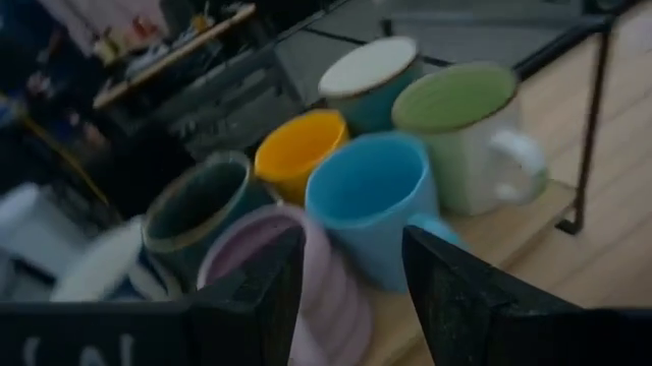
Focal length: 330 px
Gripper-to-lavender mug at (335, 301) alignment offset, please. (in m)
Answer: Left: 0.006 m, down: 0.077 m
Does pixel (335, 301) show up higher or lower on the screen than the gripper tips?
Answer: Lower
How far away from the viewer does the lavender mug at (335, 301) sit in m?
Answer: 0.197 m
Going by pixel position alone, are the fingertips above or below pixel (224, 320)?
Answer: Above
